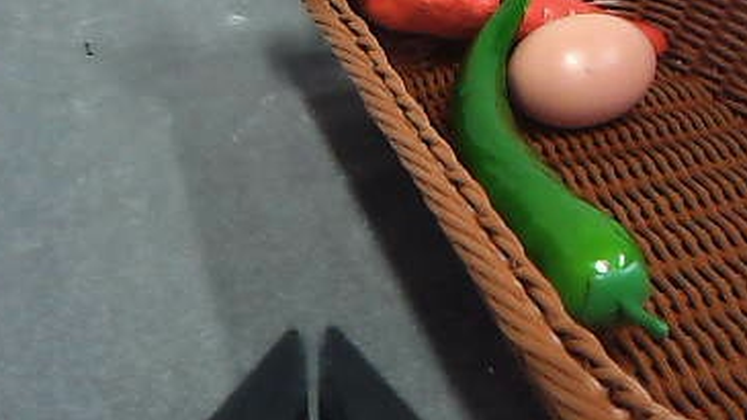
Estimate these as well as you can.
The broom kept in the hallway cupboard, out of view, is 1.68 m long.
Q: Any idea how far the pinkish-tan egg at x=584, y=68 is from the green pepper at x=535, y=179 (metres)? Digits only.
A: 0.078
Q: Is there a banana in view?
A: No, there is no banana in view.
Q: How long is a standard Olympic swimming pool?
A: 50 metres
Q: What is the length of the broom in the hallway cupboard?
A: 1.68 m
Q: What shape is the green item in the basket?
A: Long, curved and tapered
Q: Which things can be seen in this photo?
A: A woven basket, a green pepper, an egg, a red item, a grey surface and dark gripper tips
